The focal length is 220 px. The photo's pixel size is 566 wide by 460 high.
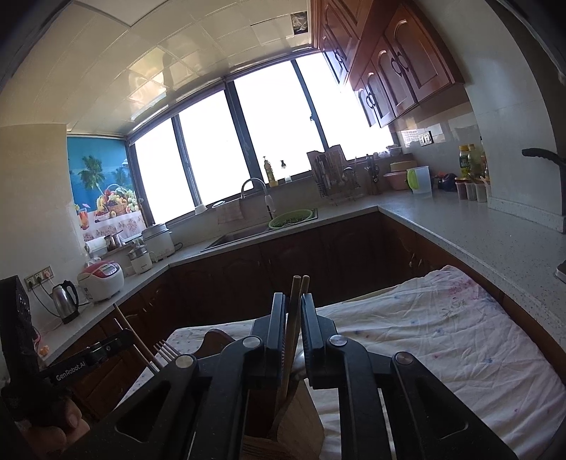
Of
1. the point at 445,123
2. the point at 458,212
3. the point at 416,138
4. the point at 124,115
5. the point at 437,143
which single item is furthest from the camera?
the point at 124,115

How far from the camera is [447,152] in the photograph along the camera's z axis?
962 millimetres

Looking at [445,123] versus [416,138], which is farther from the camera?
[416,138]

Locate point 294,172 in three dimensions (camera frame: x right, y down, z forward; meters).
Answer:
(0.059, -0.609, 1.810)

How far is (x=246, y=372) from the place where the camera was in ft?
0.21

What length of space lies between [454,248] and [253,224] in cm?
153.2

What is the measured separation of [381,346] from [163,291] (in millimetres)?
1387

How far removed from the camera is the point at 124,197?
5.775 feet

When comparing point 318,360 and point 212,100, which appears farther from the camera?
point 212,100

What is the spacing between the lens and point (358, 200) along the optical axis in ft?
4.68

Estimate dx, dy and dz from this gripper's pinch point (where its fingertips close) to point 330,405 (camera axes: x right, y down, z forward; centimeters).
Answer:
(5.9, 18.8, 10.6)

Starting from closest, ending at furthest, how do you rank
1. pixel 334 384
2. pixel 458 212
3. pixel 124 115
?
1. pixel 334 384
2. pixel 458 212
3. pixel 124 115

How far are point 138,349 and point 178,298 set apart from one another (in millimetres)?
1410

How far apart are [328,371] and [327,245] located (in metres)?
1.17

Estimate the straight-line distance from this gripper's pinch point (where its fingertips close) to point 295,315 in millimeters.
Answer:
11

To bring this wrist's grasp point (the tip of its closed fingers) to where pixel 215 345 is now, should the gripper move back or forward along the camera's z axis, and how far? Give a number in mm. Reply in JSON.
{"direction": "forward", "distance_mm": 56}

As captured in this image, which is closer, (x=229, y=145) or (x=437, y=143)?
(x=437, y=143)

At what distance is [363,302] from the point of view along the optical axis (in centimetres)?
43.9

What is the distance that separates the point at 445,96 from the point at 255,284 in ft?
4.74

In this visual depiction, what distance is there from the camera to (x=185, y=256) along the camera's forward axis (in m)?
1.44

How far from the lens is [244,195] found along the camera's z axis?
5.824 feet

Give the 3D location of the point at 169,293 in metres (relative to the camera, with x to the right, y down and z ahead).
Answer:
(-0.815, 0.352, 1.322)

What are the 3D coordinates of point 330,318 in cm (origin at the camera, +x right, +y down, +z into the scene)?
(8.9, 15.5, 42.6)

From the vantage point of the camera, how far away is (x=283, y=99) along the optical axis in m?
1.67

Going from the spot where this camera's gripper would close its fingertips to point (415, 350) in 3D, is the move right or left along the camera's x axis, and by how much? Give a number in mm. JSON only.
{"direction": "right", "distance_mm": 199}

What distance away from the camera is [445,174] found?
40.17 inches

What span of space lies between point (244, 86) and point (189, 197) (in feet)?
4.07
